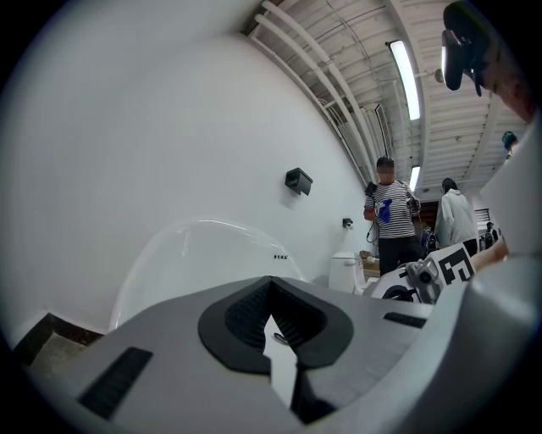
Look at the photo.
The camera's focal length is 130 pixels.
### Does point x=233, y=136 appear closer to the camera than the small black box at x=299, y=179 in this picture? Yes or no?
yes

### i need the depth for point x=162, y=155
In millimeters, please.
Maybe 387mm.

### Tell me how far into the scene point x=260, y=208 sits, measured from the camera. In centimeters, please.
About 66.8cm.

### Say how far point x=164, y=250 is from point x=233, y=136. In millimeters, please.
Looks like 652mm.

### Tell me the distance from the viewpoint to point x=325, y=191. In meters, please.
Roughly 1.184m.

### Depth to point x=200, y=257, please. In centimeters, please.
The camera is 21.4cm from point x=200, y=257.

